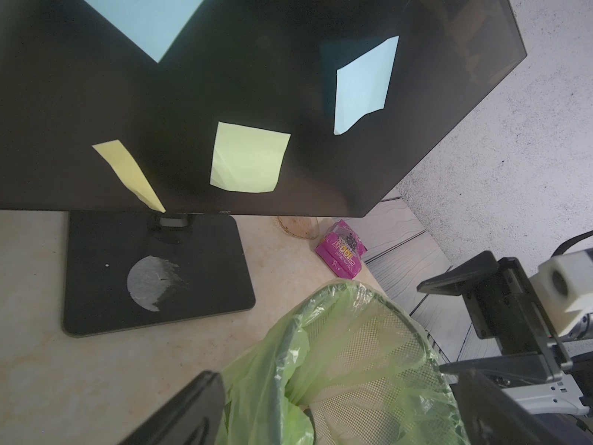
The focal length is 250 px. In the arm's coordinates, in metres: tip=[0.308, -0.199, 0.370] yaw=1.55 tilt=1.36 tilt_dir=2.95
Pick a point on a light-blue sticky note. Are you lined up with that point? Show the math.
Light-blue sticky note: pixel (364, 76)
Spot straight below the gripper: below the image
Offset right in the image ≈ 0.005 m
Offset up in the image ≈ 0.251 m
Image right, in the arm's axes = (cos(yaw), sin(yaw)) = (cos(1.55), sin(1.55)) = (0.021, 1.000)
Image up, in the arm's axes = (-sin(yaw), cos(yaw)) = (-1.000, 0.021)
Move = offset right × image right + offset up × image up = 0.005 × (0.021, 1.000) + 0.251 × (-1.000, 0.021) = (-0.251, 0.010) m
Goal = tip + move = (0.308, -0.199) + (-0.251, 0.010) = (0.057, -0.189) m
Length of the move = √((-0.251)² + 0.010²) = 0.251 m
Lined up (within 0.02 m)? 0.251 ≥ 0.02, so no
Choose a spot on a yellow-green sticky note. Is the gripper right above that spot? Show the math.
Yellow-green sticky note: pixel (112, 150)
Spot straight below the gripper: below the image
Offset right in the image ≈ -0.149 m
Offset up in the image ≈ 0.161 m
Image right, in the arm's axes = (cos(yaw), sin(yaw)) = (cos(1.55), sin(1.55)) = (0.021, 1.000)
Image up, in the arm's axes = (-sin(yaw), cos(yaw)) = (-1.000, 0.021)
Move = offset right × image right + offset up × image up = -0.149 × (0.021, 1.000) + 0.161 × (-1.000, 0.021) = (-0.164, -0.146) m
Goal = tip + move = (0.308, -0.199) + (-0.164, -0.146) = (0.144, -0.345) m
Length of the move = √((-0.164)² + (-0.146)²) = 0.220 m
Lined up (within 0.02 m)? 0.220 ≥ 0.02, so no
